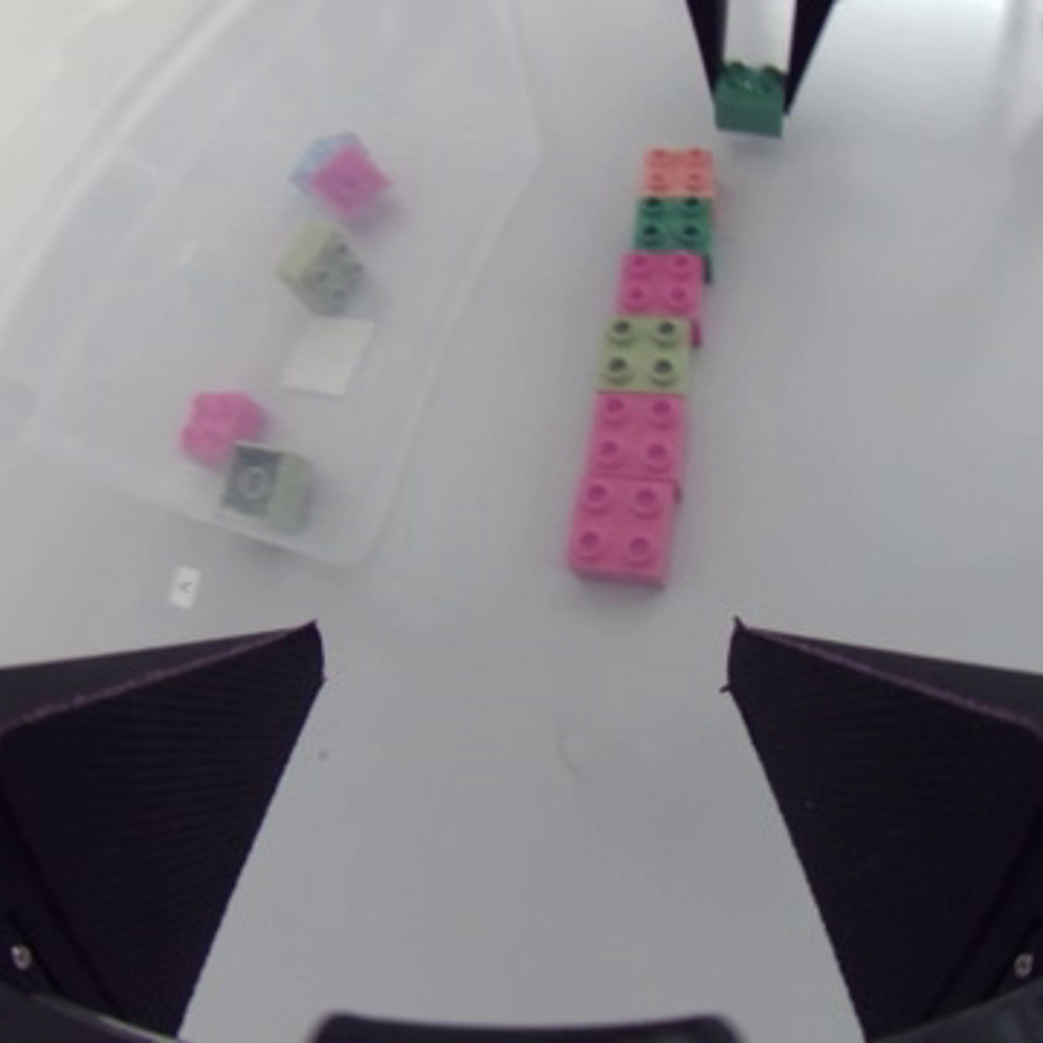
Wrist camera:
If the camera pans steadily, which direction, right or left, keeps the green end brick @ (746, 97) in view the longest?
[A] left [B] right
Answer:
[B] right
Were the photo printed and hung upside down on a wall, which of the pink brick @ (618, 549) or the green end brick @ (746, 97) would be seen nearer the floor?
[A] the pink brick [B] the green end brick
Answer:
[B] the green end brick
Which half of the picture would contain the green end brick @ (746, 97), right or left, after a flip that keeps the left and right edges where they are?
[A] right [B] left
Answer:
[A] right
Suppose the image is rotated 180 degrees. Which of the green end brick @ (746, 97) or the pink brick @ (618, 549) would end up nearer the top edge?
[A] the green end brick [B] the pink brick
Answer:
[B] the pink brick
